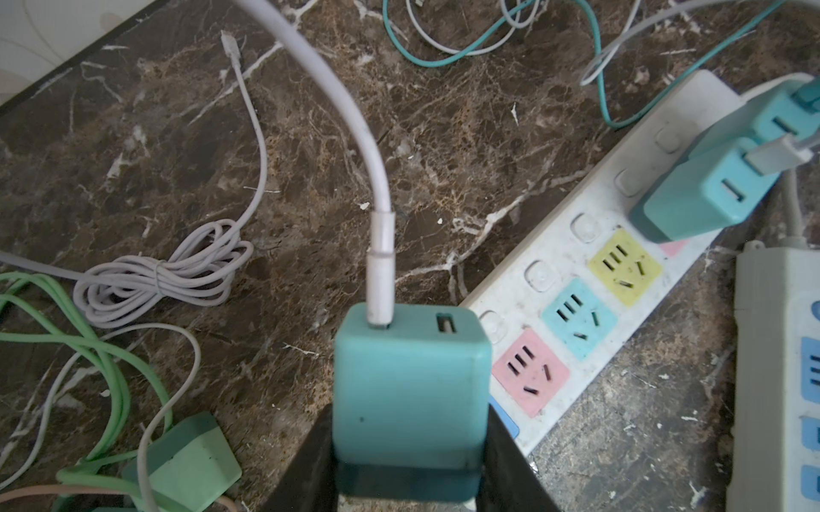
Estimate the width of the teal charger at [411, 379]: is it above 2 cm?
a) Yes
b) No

a

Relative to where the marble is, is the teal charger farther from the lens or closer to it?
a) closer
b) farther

a

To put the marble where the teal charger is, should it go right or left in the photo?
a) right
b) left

a

